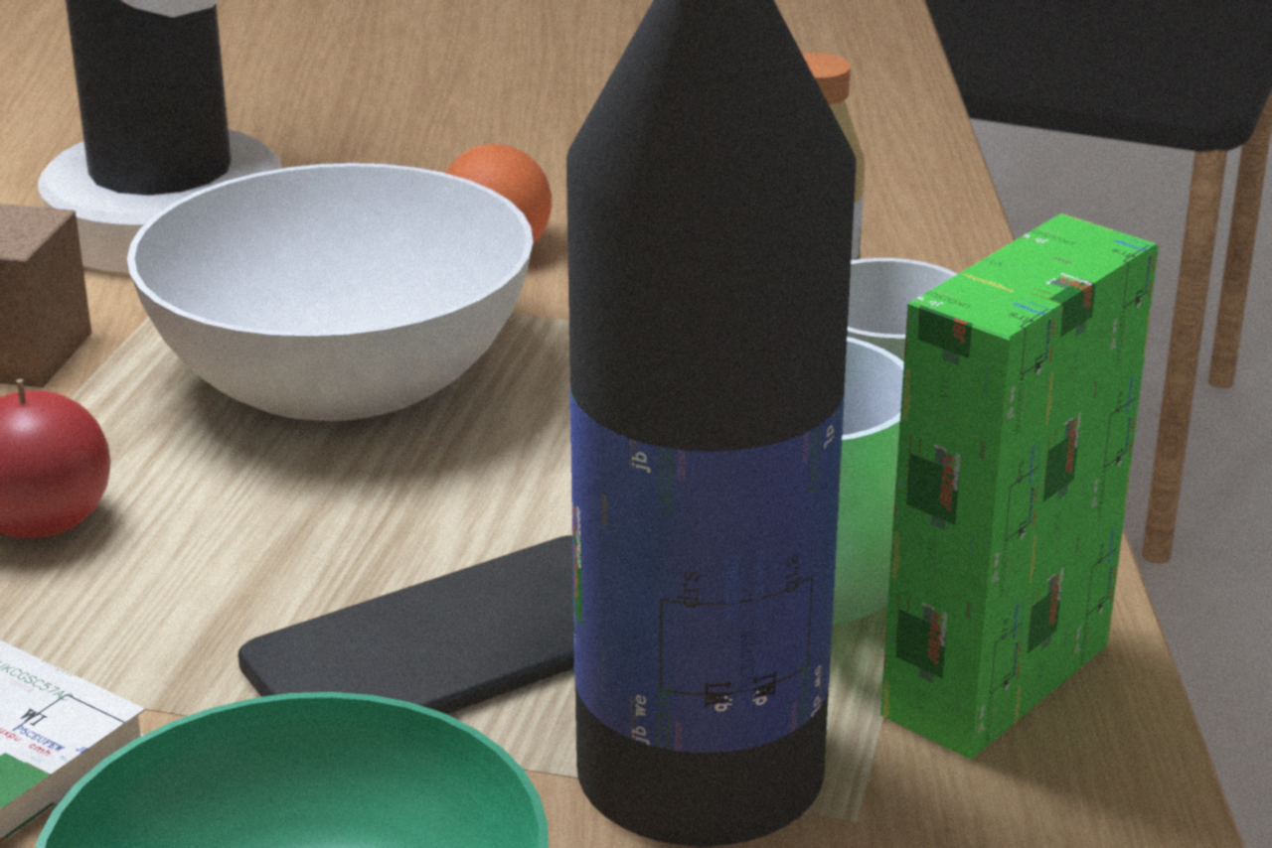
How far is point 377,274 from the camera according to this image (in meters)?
1.09

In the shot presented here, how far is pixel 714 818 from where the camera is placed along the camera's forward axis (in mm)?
758

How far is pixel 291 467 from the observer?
0.98 m

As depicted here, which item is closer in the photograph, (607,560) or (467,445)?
(607,560)

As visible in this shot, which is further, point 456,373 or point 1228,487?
point 1228,487

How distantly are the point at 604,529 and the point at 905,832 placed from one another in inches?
6.14

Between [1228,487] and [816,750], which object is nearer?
[816,750]

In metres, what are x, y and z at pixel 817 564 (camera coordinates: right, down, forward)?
(0.058, 0.045, 0.729)

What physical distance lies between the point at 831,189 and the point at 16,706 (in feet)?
1.17

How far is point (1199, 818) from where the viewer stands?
0.78 m

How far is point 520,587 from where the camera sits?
0.89 meters

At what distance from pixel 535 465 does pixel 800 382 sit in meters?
0.31

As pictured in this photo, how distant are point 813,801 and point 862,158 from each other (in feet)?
1.11

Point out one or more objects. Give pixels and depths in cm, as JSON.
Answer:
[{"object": "bowl", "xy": [332, 280], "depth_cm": 109.5}]

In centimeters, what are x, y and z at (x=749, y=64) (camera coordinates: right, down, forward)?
(3.3, -10.3, 64.9)

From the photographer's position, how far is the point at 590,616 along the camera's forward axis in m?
0.74

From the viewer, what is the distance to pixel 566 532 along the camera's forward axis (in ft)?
3.07

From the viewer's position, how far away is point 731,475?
27.22 inches
